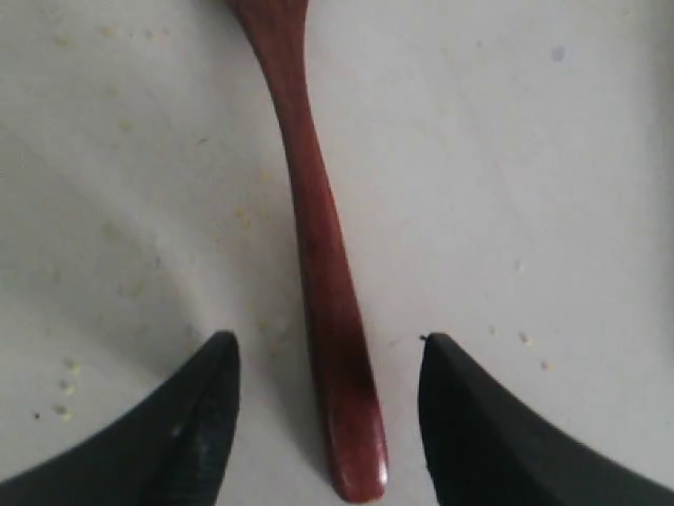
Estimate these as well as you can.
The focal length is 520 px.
Q1. Are the camera and the spot at <79, 138> separated by more than 0.3m?
A1. Nope.

Q2. Are the camera and the spot at <552, 426> separated by more than 0.1m?
A2. Nope.

Q3. Are the camera and the spot at <567, 209> separated by more than 0.06m?
A3. Yep.

Q4. Are the camera and the spot at <432, 239> separated by more than 0.3m?
A4. Nope.

